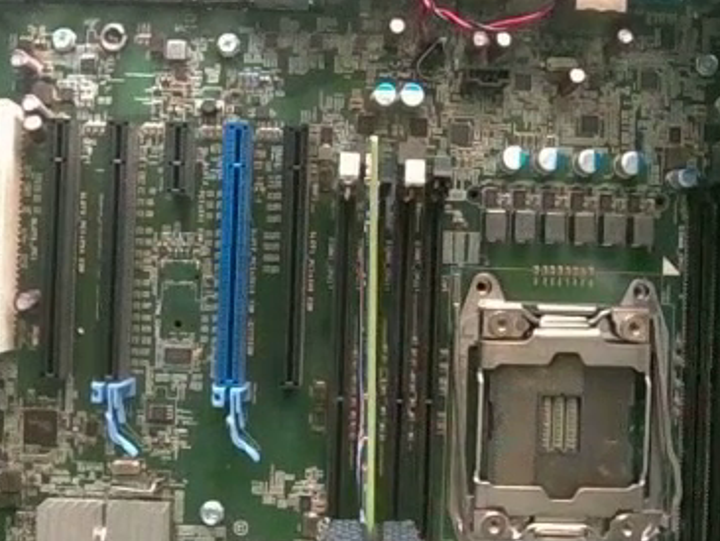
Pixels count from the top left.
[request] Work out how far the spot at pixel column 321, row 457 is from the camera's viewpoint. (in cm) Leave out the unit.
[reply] 27.4
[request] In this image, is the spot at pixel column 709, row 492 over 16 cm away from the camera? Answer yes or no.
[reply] Yes.
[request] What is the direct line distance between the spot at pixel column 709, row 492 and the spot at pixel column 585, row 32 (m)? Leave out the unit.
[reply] 0.169
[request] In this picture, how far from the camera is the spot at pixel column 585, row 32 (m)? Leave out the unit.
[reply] 0.276
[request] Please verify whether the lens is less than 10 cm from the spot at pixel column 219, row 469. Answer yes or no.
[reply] No.
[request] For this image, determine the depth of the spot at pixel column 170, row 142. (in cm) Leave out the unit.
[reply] 26.4
